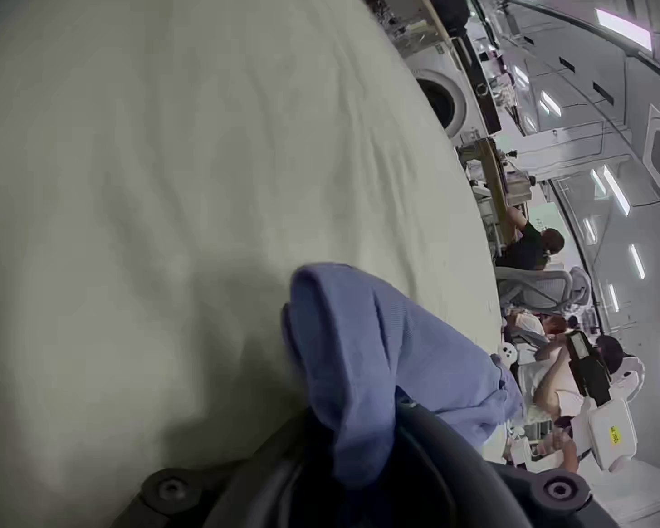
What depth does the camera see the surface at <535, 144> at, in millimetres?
Depth: 4569 mm.
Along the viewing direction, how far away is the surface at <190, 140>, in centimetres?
Close to 8.2 cm.
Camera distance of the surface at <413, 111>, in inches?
It's about 17.5 in away.
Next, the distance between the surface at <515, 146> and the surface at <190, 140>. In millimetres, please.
That's roughly 7321 mm.
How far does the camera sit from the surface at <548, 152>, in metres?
I'd estimate 4.365 m.
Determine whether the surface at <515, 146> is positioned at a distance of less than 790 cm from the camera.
yes
